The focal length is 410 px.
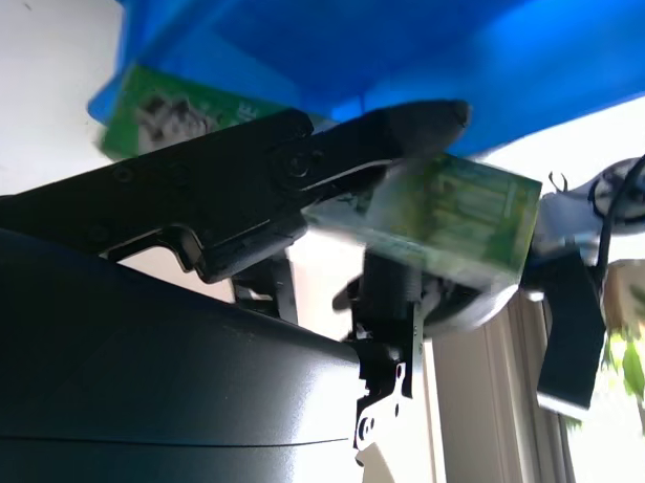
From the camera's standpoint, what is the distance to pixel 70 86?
10.74 inches

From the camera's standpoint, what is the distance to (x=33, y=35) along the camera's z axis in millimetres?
227

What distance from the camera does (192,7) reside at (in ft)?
0.465

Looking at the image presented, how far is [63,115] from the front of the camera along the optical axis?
307mm

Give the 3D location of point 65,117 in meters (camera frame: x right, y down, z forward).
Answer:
(-0.191, -0.092, 0.309)

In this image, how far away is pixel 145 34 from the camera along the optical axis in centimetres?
16.1

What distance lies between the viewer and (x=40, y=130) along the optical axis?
1.068 ft

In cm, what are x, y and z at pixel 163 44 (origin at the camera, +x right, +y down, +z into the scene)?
(-6.0, -7.4, 15.6)

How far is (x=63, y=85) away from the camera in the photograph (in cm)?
27.1

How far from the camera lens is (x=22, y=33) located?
22.4 centimetres

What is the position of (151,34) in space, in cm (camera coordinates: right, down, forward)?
(-6.5, -7.9, 15.8)

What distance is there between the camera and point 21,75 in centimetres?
25.8
